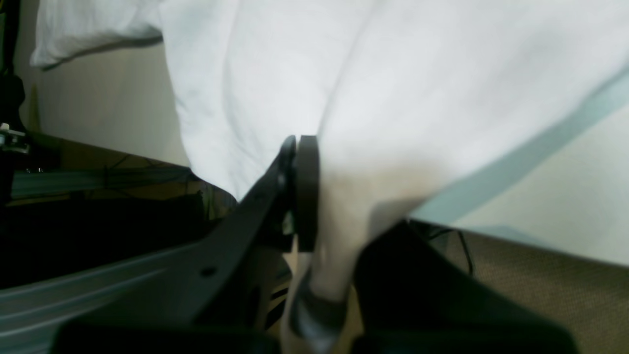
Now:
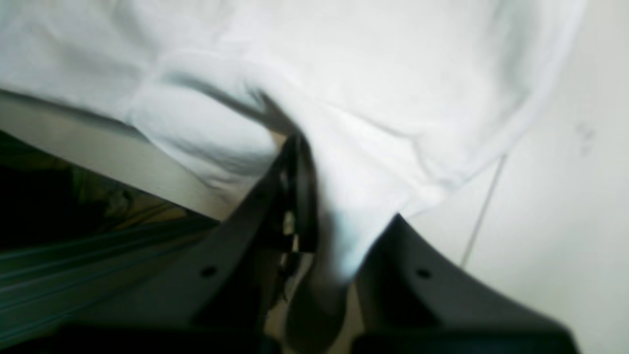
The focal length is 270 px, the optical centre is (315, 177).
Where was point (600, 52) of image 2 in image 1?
out of view
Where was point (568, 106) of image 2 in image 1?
out of view
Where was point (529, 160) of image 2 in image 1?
out of view
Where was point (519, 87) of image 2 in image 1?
out of view
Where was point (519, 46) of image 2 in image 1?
out of view
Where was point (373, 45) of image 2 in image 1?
out of view
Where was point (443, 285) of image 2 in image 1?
on the gripper
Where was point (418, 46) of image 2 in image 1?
out of view
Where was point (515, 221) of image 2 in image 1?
out of view
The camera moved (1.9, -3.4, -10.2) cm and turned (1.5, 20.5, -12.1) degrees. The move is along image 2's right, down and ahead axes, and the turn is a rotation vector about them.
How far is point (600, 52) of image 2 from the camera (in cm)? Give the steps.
Same point in image 1: out of view, so can't triangulate
Depth by eye: about 15.3 cm
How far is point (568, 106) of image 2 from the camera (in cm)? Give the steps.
Same point in image 1: out of view, so can't triangulate
Depth by eye: about 15.8 cm
